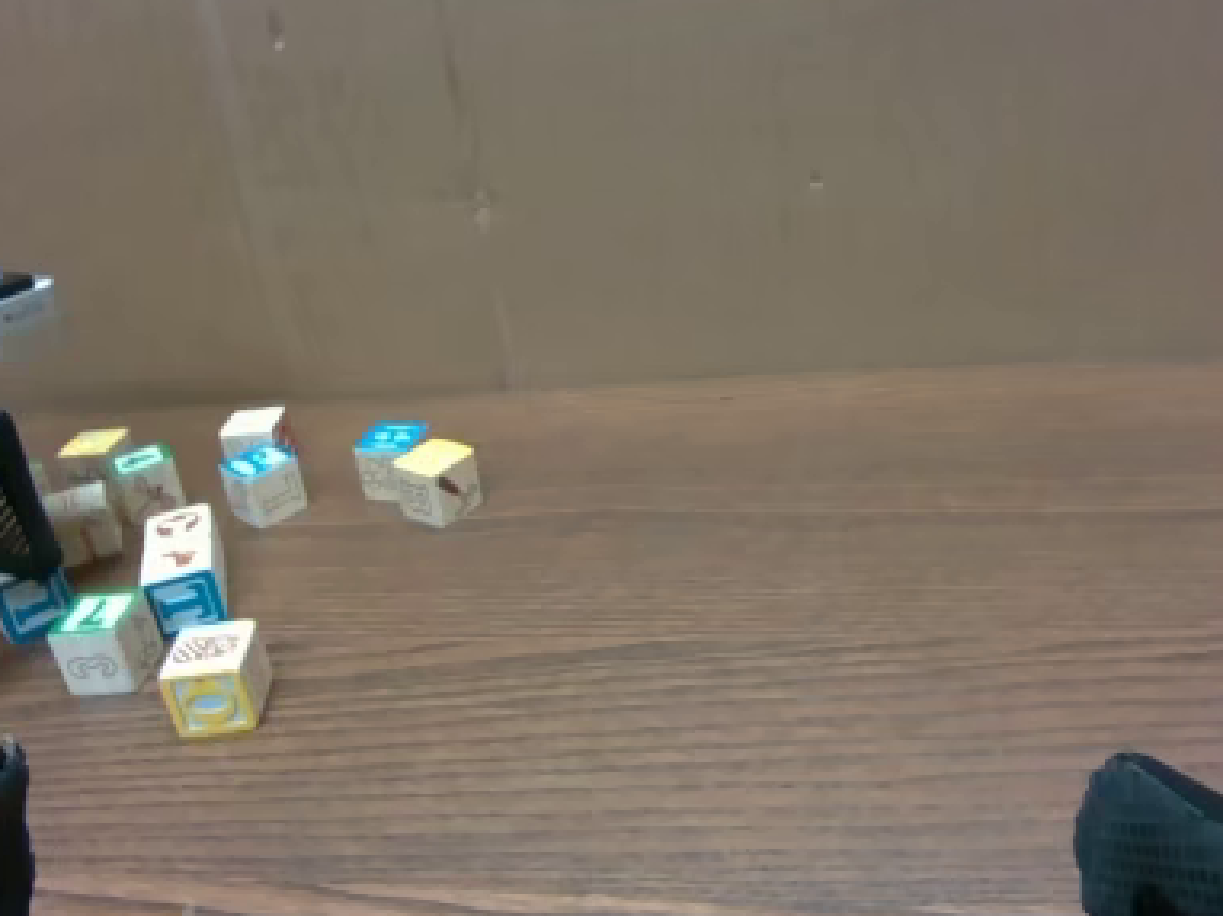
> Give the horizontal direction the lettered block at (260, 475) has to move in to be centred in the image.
right
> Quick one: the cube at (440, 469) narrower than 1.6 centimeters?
no
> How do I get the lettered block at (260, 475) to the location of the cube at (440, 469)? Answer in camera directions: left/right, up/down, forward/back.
right 9.3 centimeters, up 0.4 centimeters, back 2.2 centimeters
